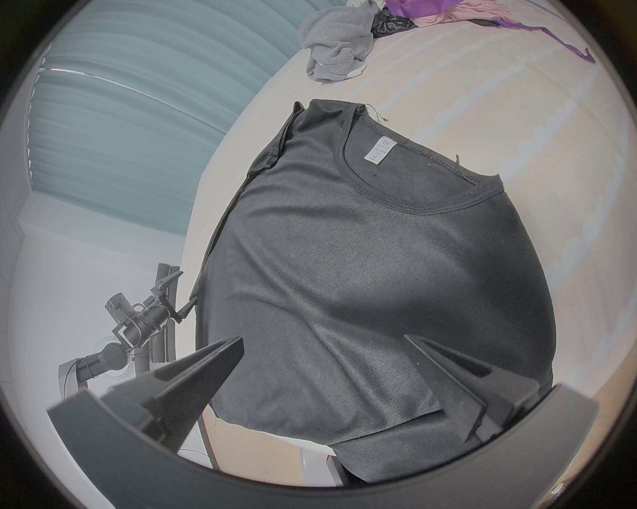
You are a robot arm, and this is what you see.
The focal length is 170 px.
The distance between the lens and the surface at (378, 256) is 13.1 centimeters.
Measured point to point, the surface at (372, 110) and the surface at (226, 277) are 35.7 centimeters apart.
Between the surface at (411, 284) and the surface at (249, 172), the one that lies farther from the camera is the surface at (249, 172).
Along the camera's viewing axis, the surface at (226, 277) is 30.5 centimeters out.
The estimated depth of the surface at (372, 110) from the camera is 16.8 centimeters.
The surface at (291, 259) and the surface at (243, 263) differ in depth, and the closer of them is the surface at (291, 259).
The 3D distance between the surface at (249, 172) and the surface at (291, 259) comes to 23.0 centimeters.
